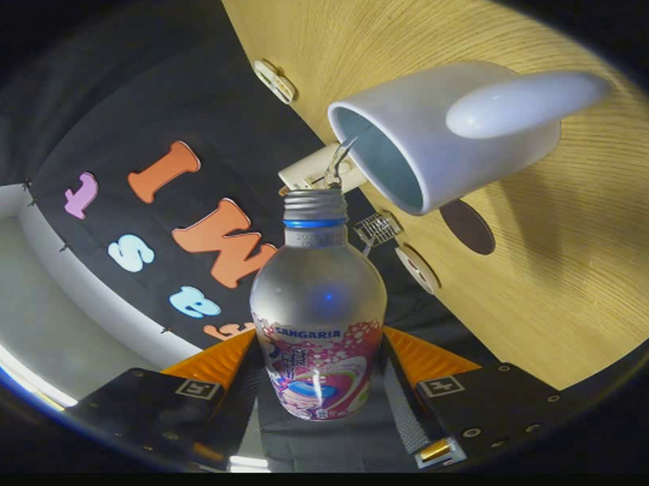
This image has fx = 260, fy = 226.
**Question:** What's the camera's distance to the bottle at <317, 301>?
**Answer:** 95 mm

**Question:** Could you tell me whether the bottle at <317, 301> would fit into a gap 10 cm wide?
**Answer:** yes

